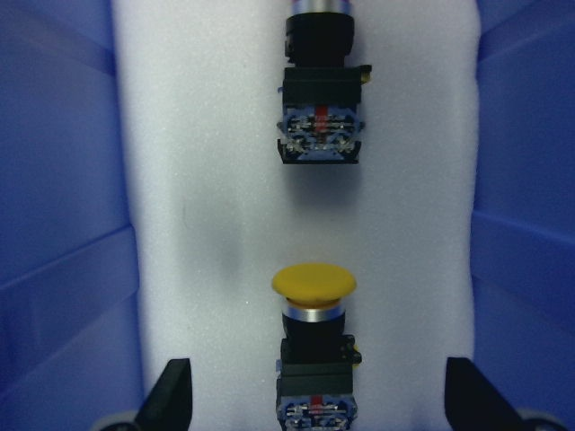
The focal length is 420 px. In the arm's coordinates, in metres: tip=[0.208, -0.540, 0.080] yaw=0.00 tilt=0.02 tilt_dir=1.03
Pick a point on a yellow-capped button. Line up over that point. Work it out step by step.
Yellow-capped button: at (314, 285)
Where the gripper would land: (317, 339)
Offset right in the image ~ -0.001 m
Offset up in the image ~ 0.024 m
Image right, in the arm's axes = (cos(yaw), sin(yaw)) = (cos(0.00), sin(0.00)) = (1.000, 0.000)
Image up, in the arm's axes = (-sin(yaw), cos(yaw)) = (0.000, 1.000)
Move = offset right * image right + offset up * image up = -0.001 * (1.000, 0.000) + 0.024 * (0.000, 1.000) = (-0.001, 0.024) m
New position = tip + move = (0.208, -0.540) + (-0.001, 0.024) = (0.207, -0.516) m
Length of the move = sqrt((-0.001)**2 + 0.024**2) = 0.024 m
Lined up before moving (within 0.02 m)? 0.024 >= 0.02, so no
